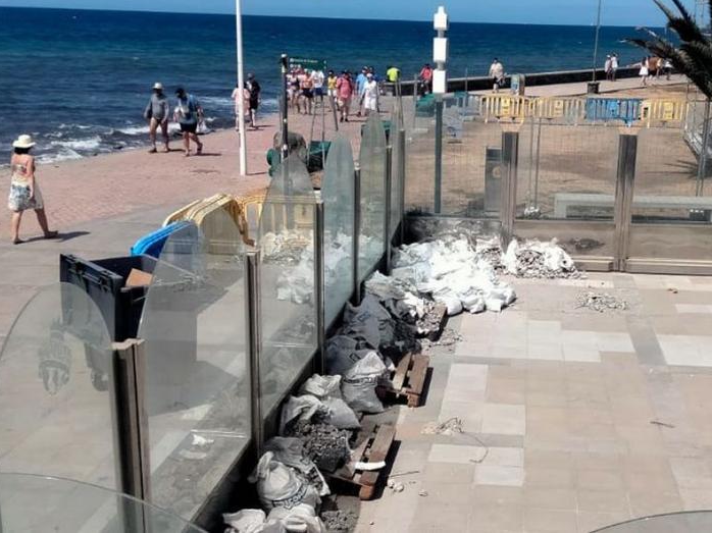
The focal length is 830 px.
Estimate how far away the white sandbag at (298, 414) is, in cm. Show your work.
Opposite edges: (311, 394), (281, 434)
Real size ≈ 33.9 cm
Apparent size = sqrt((311 - 281)^2 + (434 - 394)^2) = 50 px
Depth = focal length * real size / apparent size = 830 * 33.9 / 50 = 562.7 cm
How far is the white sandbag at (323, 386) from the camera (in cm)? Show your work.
Opposite edges: (301, 386), (340, 388)
Real size ≈ 29.7 cm
Apparent size = sqrt((340 - 301)^2 + (388 - 386)^2) = 39 px
Depth = focal length * real size / apparent size = 830 * 29.7 / 39 = 632.1 cm
